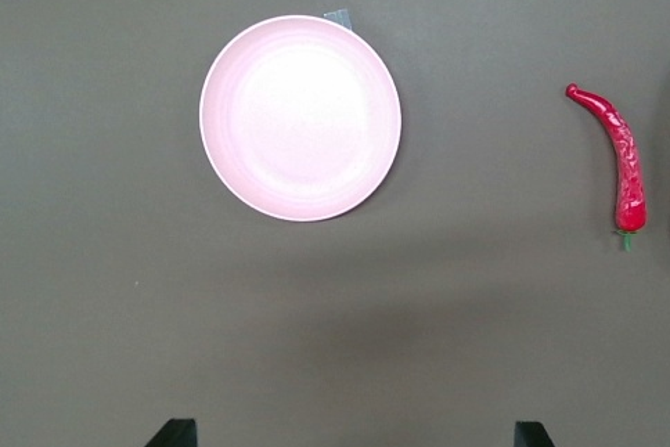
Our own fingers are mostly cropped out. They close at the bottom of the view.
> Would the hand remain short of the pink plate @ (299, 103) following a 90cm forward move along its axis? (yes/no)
No.
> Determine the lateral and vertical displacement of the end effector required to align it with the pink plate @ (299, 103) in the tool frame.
8.2cm to the left, 15.6cm up.
